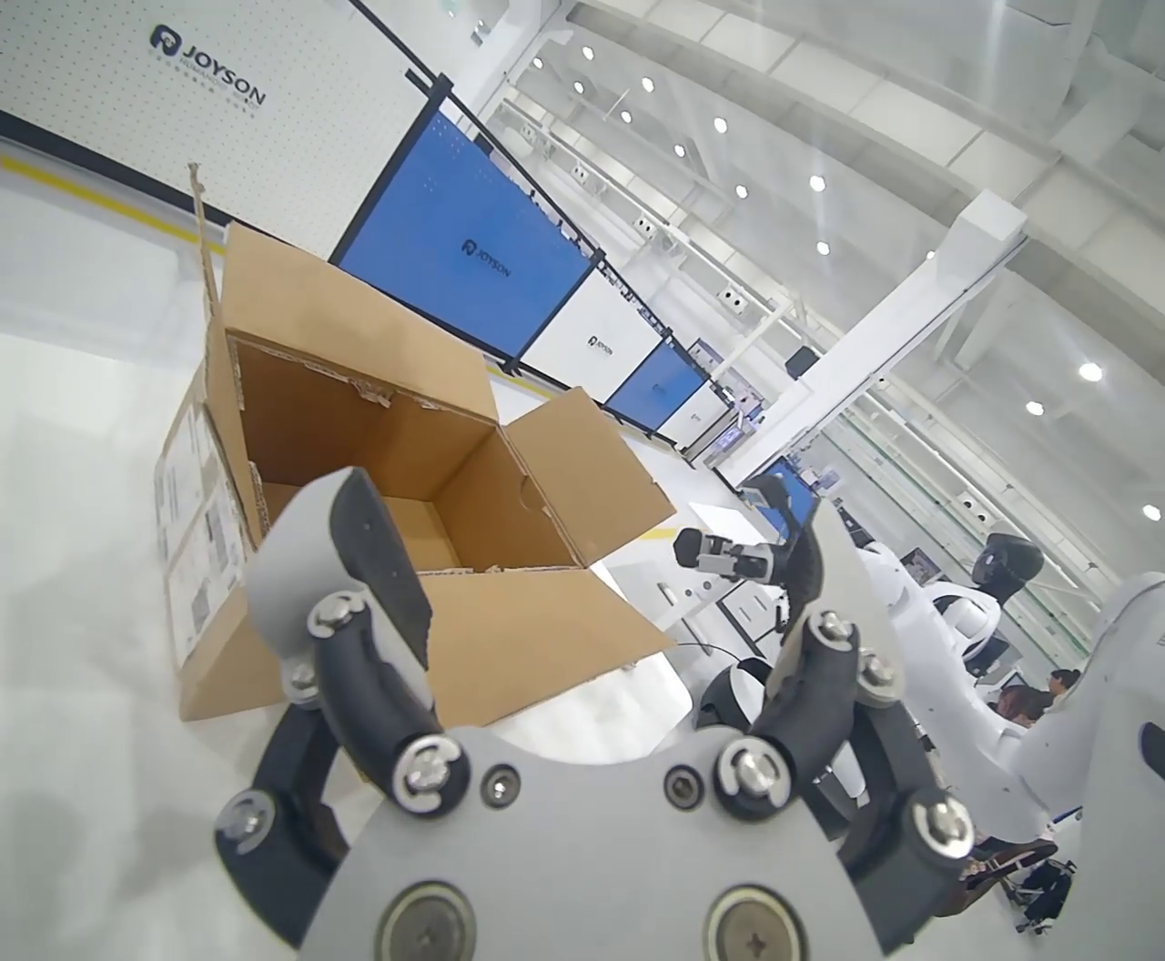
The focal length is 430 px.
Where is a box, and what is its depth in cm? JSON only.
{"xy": [317, 375], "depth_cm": 39.0}
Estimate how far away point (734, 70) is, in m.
5.415
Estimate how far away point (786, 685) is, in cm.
7.6
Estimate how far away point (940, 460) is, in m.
6.580
